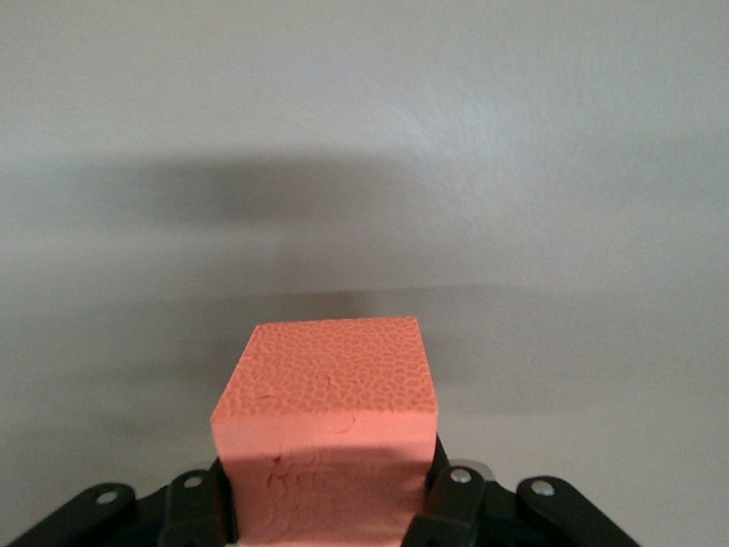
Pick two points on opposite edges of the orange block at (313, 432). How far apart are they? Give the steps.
Real span: about 5.9 cm
Opposite edges: (213, 432), (435, 432)
Span in the image = 435 - 213 = 222 px
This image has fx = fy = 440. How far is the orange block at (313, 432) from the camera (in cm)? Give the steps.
Distance from the camera = focal length * real span / span in the image = 440 * 5.9 / 222 = 11.7 cm
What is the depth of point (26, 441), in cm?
23.5
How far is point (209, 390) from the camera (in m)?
0.232
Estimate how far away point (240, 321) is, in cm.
22.4
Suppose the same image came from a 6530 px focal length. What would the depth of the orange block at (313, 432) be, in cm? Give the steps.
Distance from the camera = focal length * real span / span in the image = 6530 * 5.9 / 222 = 173.5 cm
